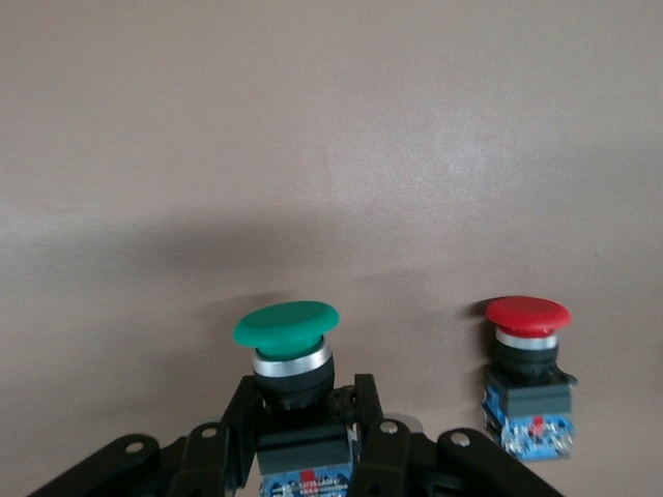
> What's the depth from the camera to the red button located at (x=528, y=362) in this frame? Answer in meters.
It's about 0.195 meters away.
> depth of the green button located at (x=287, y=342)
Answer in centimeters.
That's 14.4 centimeters.
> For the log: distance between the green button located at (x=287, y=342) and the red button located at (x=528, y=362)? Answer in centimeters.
About 12.5 centimeters, straight-line.
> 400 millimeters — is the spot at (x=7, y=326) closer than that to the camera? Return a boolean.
True
